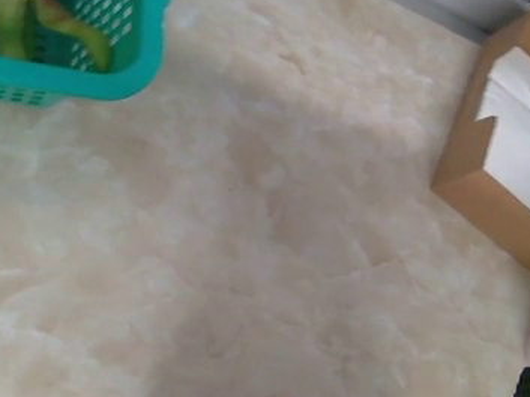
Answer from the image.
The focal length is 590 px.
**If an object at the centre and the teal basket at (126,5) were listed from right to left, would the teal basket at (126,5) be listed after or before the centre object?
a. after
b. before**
a

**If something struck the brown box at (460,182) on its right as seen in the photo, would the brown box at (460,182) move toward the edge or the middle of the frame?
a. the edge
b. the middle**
b

